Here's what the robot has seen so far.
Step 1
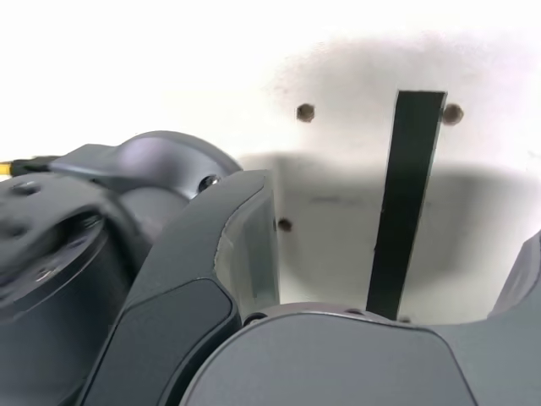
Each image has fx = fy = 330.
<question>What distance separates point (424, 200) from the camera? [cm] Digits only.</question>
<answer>16.8</answer>
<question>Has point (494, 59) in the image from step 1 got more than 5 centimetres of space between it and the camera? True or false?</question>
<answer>True</answer>
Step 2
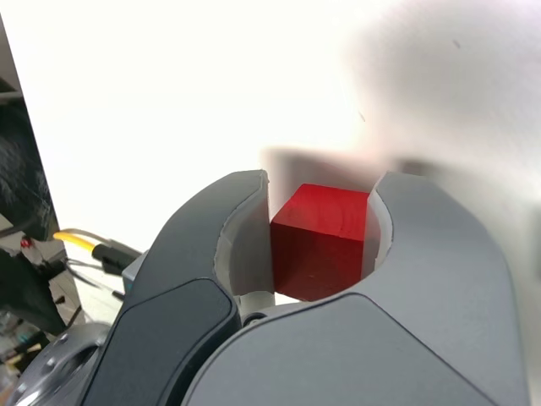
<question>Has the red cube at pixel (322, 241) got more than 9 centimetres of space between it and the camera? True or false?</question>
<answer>True</answer>
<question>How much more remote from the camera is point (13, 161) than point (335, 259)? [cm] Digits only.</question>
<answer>73.3</answer>
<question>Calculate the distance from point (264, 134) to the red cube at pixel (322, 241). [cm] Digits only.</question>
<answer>7.3</answer>
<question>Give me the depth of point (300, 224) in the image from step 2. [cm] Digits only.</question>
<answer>12.5</answer>
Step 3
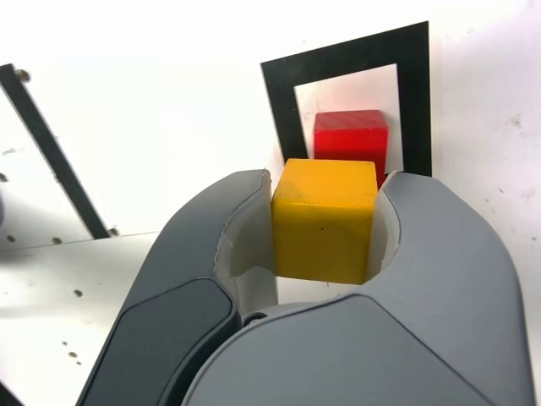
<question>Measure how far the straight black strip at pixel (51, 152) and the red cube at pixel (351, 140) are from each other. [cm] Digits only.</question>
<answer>23.2</answer>
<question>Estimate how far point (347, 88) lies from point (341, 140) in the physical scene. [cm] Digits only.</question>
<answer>4.6</answer>
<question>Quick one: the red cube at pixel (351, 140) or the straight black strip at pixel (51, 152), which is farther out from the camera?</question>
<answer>straight black strip</answer>
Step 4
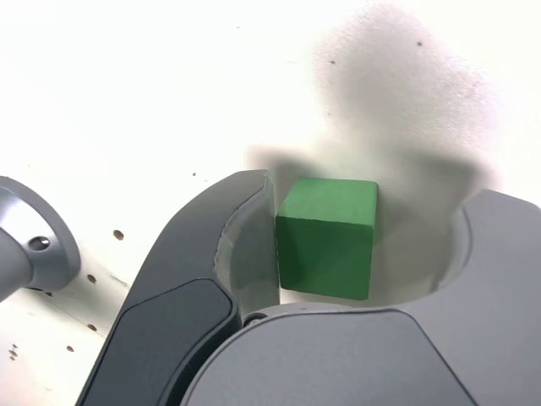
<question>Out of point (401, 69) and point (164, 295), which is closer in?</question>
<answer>point (164, 295)</answer>
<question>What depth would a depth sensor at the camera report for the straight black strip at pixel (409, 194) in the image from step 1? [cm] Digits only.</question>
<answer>16.8</answer>
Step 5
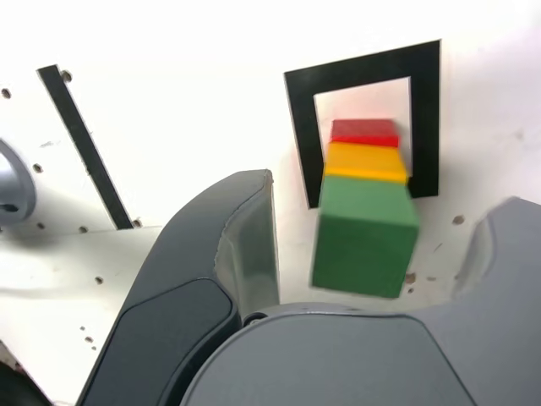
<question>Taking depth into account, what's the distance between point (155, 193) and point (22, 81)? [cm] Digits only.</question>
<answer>13.6</answer>
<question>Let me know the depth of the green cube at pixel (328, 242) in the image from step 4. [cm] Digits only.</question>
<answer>13.3</answer>
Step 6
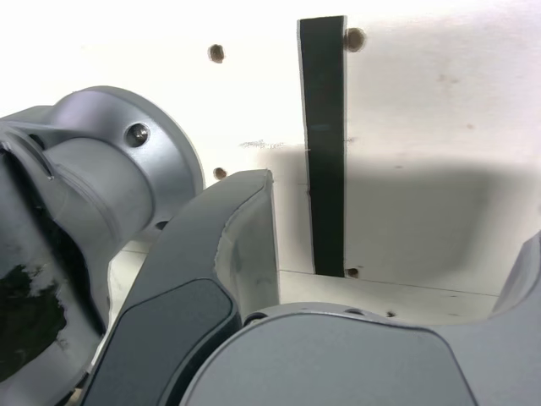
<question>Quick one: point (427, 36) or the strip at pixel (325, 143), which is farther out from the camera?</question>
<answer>strip at pixel (325, 143)</answer>
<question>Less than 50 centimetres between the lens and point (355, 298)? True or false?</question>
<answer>True</answer>
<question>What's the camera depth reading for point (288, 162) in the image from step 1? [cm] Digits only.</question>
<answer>17.3</answer>
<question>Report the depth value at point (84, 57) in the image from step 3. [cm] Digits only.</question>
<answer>21.9</answer>
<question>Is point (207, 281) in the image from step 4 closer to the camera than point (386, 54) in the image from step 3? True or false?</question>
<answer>True</answer>
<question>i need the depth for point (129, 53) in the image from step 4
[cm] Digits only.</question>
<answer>16.6</answer>
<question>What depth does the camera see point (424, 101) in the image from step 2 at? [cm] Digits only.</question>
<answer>13.3</answer>
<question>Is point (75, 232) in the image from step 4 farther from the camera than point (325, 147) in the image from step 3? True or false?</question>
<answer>True</answer>
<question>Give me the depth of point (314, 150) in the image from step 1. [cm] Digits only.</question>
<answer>16.7</answer>
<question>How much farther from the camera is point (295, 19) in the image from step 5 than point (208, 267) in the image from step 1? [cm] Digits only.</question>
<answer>13.0</answer>
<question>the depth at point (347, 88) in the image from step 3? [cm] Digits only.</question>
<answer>20.4</answer>
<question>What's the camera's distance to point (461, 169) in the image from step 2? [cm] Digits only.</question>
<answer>14.0</answer>
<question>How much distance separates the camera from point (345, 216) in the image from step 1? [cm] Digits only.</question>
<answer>18.2</answer>
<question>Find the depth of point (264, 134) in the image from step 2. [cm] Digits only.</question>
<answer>17.0</answer>
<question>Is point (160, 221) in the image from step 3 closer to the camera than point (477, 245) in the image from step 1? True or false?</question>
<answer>False</answer>
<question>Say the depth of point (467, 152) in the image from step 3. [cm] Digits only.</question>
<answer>21.2</answer>
